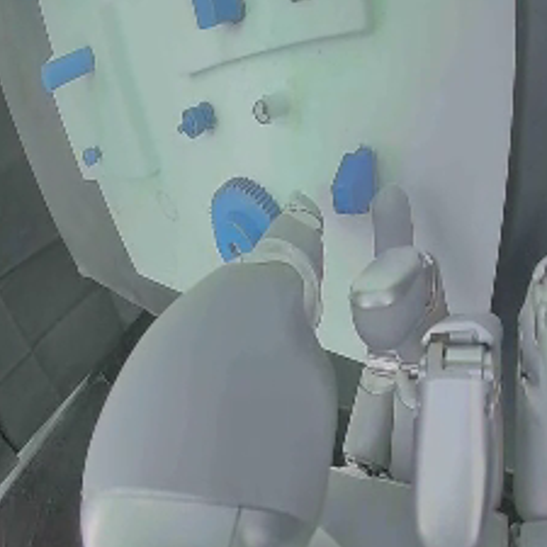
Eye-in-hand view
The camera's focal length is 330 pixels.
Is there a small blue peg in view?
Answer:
Yes.
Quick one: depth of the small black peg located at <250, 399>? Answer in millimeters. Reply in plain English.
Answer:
No small black peg in view, so I can't say.
